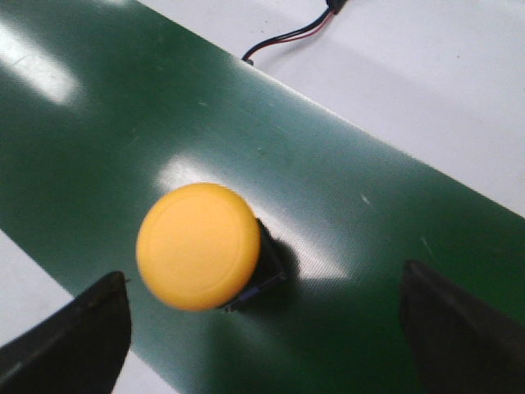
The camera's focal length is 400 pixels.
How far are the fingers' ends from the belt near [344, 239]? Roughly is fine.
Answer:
8cm
